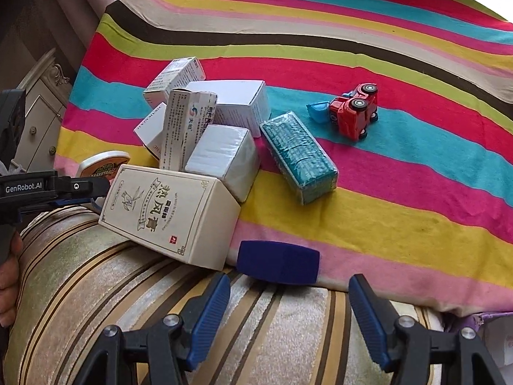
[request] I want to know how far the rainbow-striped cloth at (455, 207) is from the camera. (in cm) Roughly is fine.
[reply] 15 cm
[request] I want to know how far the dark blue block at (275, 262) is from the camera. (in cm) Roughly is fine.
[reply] 13 cm
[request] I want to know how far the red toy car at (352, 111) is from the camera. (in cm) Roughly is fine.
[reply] 16 cm
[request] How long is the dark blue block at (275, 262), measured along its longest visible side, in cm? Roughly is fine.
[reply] 5 cm
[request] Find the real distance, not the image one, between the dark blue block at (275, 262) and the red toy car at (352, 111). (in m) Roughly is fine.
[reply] 0.13 m
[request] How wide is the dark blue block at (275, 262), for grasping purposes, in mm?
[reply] 24 mm
